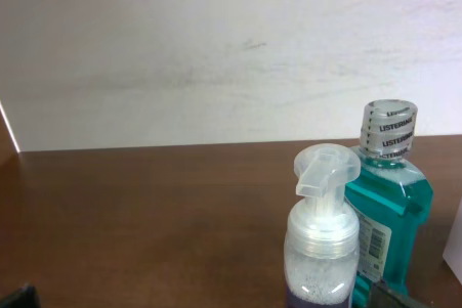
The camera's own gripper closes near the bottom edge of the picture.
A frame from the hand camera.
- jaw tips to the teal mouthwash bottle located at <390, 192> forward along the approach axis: 13 centimetres
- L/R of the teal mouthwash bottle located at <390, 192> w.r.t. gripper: Right
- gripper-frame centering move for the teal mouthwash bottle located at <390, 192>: Right by 13 centimetres and down by 3 centimetres
